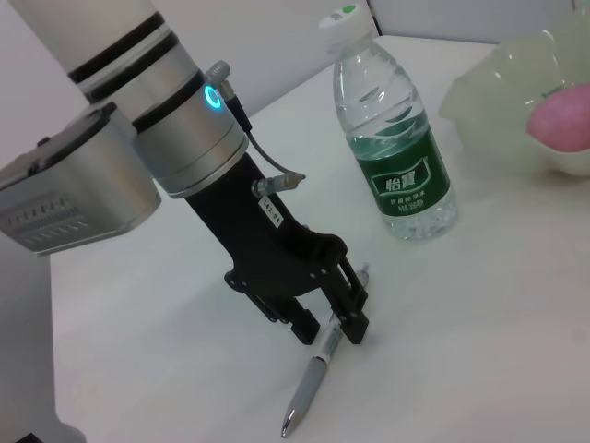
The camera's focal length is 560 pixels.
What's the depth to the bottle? 38.7 cm.
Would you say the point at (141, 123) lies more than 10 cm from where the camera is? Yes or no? Yes.
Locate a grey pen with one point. (312, 382)
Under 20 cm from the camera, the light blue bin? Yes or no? I can't spot any light blue bin.
